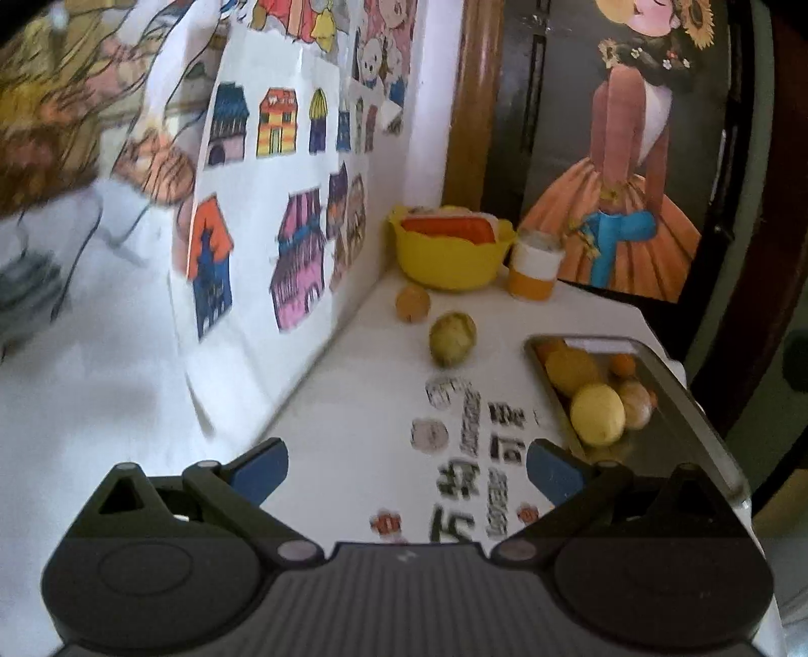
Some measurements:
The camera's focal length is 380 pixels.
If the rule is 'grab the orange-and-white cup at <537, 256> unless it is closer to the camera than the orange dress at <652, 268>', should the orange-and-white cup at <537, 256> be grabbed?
No.

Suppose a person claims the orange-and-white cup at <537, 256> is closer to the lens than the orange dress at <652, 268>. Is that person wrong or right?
Right.

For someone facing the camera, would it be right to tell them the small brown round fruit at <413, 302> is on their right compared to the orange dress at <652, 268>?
Yes.

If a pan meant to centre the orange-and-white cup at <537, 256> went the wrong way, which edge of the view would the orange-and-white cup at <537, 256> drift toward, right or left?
Right.

